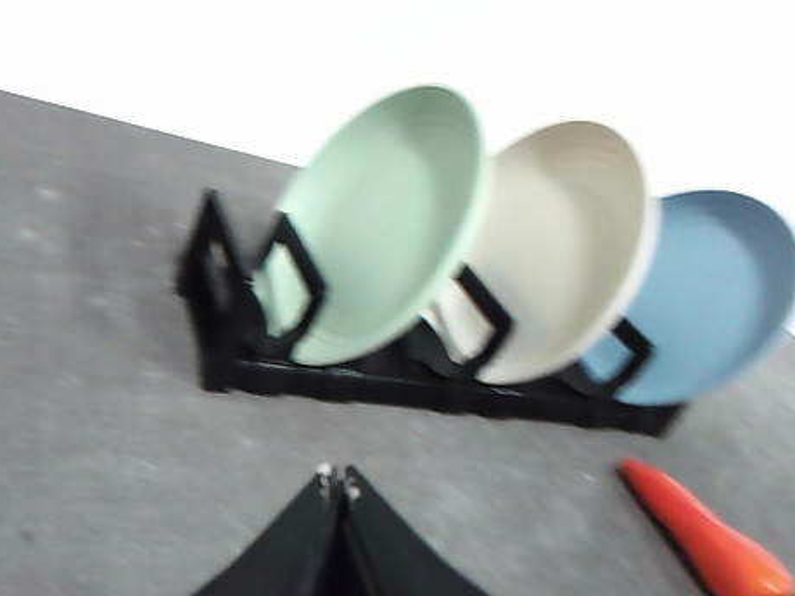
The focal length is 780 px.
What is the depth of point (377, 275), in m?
0.528
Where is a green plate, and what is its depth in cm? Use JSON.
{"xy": [386, 221], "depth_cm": 53.9}
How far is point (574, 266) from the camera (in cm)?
58.7
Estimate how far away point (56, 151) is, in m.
0.671
